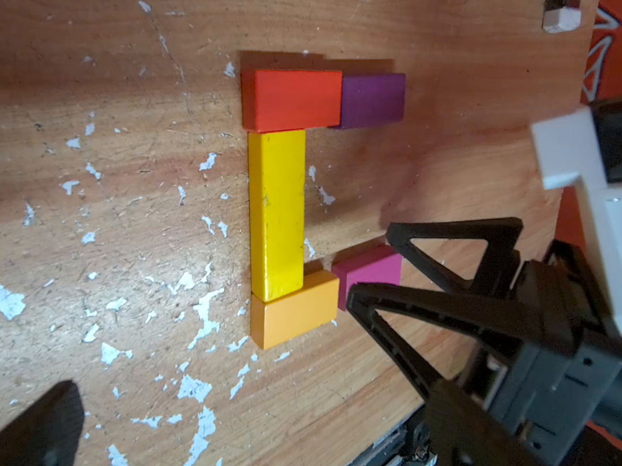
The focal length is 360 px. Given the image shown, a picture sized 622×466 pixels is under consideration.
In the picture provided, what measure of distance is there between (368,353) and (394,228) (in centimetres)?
11.1

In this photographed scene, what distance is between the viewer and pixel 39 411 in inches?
2.97

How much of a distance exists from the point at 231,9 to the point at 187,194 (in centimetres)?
8.7

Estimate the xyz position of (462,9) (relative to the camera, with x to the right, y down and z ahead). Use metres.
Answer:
(0.115, -0.164, 0.286)

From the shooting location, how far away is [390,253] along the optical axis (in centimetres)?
28.0

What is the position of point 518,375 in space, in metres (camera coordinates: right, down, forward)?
(0.084, 0.054, 0.171)

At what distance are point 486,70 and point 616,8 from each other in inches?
13.58

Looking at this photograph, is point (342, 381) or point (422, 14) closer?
point (422, 14)

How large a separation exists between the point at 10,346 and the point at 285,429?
193mm

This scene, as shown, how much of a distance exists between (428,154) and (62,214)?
0.267 meters

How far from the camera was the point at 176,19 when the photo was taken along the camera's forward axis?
0.143 m

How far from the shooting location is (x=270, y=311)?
0.688ft

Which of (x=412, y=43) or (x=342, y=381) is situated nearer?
(x=412, y=43)

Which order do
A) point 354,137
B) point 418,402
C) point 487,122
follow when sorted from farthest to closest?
point 418,402, point 487,122, point 354,137

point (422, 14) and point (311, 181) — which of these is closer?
point (311, 181)

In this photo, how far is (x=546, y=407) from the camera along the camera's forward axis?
0.574 feet

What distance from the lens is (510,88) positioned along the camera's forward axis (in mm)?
371

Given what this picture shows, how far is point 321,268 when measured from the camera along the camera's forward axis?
25.3cm

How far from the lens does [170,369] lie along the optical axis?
19.1cm

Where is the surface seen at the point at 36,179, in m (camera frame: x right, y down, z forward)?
(-0.108, -0.020, 0.123)

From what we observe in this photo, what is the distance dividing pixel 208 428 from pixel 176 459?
23 millimetres

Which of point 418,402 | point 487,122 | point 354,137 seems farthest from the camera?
point 418,402

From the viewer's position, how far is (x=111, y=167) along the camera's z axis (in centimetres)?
14.2
